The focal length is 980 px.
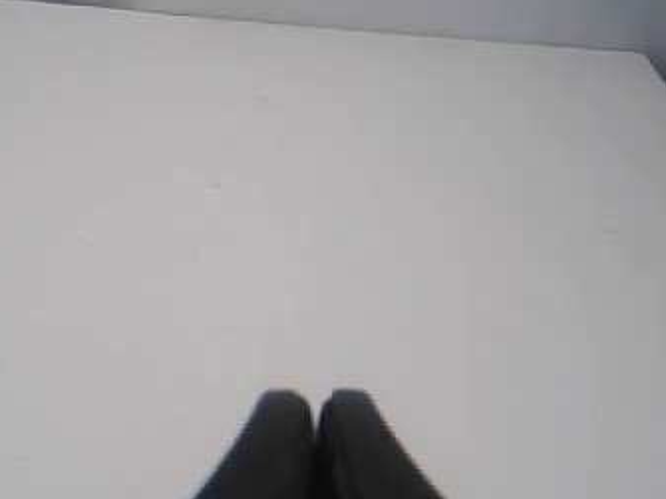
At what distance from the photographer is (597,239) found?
522mm

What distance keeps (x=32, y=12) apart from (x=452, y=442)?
475mm

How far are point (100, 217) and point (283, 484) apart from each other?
0.412 meters

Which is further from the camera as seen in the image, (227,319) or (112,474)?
(227,319)

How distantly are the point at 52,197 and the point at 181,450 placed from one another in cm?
18.8

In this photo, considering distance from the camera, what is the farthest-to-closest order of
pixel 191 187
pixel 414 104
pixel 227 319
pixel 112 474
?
pixel 414 104 > pixel 191 187 > pixel 227 319 > pixel 112 474

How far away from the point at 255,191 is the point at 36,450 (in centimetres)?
20.8

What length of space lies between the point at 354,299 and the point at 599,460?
129mm

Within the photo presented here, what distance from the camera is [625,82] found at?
2.299ft

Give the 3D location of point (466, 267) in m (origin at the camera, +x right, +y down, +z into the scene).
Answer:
(0.066, 0.009, 0.486)

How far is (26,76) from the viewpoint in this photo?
610mm

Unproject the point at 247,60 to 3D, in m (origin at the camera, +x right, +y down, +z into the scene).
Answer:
(-0.058, -0.129, 0.666)

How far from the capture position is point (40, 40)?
0.658 m

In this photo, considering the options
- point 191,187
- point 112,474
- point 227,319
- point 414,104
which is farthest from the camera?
point 414,104

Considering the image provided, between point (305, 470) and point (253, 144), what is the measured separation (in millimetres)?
481

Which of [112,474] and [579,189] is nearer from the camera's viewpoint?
[112,474]

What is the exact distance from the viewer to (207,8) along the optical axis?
0.724 metres

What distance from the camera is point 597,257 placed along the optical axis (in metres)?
0.507

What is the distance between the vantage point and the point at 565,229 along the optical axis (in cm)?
52.6

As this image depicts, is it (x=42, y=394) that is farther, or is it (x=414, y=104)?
(x=414, y=104)

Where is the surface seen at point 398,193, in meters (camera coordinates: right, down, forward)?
(0.036, -0.031, 0.539)

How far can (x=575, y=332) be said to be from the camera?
1.481ft

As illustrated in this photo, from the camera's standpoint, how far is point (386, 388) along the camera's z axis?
406 mm
